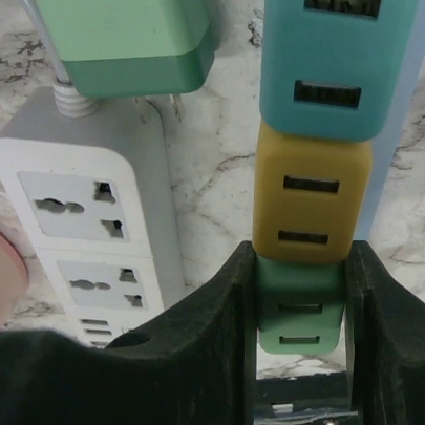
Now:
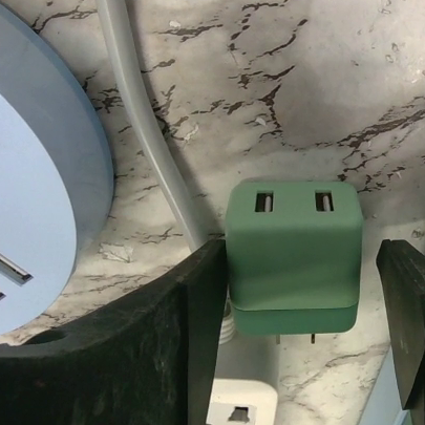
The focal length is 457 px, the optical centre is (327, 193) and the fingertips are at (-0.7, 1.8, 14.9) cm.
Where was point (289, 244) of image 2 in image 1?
out of view
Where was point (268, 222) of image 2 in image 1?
out of view
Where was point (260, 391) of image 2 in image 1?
[115, 164]
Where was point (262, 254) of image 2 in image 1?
out of view
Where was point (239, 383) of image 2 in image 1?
[87, 150]
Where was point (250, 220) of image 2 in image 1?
out of view
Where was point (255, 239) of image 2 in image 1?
out of view
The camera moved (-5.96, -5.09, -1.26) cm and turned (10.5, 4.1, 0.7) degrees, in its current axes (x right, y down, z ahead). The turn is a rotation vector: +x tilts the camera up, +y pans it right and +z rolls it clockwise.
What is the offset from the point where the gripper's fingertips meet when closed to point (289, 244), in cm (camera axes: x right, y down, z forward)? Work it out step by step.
Match in image 1: out of view, so can't triangulate
Depth by eye: about 13.2 cm
Right of the camera = (x - centre x) * depth / focal length = (289 - 327) * 13.2 / 457 = -1.1 cm
Down from the camera = (y - centre y) * depth / focal length = (244 - 193) * 13.2 / 457 = 1.5 cm
From the fingertips = (right, down, depth) - fingertips = (-1.1, 1.5, 13.2) - (-0.7, 1.8, 14.9) = (-0.4, -0.3, -1.7) cm
Between the fingers? maybe
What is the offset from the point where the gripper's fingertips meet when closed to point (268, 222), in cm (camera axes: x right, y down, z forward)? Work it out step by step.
Match in image 1: out of view, so can't triangulate
Depth by eye: about 13.1 cm
Right of the camera = (x - centre x) * depth / focal length = (268 - 327) * 13.1 / 457 = -1.7 cm
Down from the camera = (y - centre y) * depth / focal length = (222 - 193) * 13.1 / 457 = 0.8 cm
From the fingertips = (right, down, depth) - fingertips = (-1.7, 0.8, 13.1) - (-0.7, 1.8, 14.9) = (-1.0, -1.0, -1.8) cm
Between the fingers? no
